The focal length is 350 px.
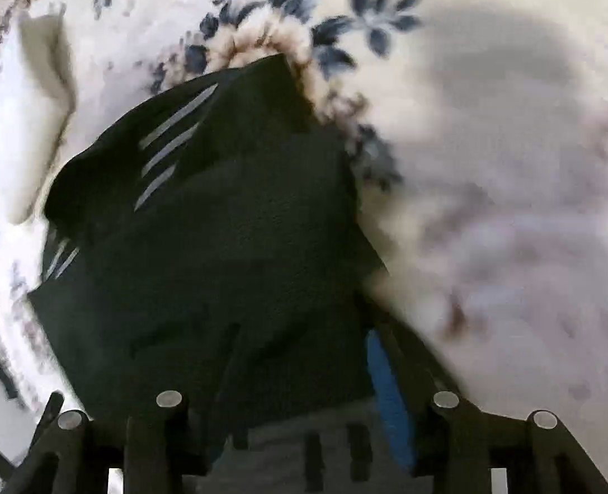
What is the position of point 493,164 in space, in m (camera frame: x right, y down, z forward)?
(0.107, -0.046, 0.168)

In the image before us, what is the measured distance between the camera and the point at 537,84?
14.8 cm

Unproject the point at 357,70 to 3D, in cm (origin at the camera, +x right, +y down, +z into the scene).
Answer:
(3.3, -10.9, 19.0)

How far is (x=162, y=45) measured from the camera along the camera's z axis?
0.25 metres

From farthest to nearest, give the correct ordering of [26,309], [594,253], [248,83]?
[26,309], [248,83], [594,253]

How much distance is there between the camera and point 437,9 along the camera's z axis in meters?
0.16

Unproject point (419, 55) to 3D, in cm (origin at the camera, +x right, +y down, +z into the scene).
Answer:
(6.9, -11.3, 17.2)

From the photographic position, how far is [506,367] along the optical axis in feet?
0.59

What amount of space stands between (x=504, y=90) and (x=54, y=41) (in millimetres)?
544

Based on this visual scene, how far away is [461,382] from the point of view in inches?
7.73

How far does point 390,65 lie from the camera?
0.18 m

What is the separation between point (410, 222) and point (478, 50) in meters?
0.12

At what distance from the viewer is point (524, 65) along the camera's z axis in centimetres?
14.9

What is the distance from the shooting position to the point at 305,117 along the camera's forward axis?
0.21 metres

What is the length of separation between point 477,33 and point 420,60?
0.04 meters

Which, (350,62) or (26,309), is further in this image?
(26,309)

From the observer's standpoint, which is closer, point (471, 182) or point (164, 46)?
point (471, 182)

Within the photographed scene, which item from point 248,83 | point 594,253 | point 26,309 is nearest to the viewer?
point 594,253

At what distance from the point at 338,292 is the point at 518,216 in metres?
0.12

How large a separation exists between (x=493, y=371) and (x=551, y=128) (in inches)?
6.03

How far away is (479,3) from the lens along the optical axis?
0.15m

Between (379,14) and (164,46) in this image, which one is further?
(164,46)

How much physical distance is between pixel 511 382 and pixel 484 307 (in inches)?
2.36
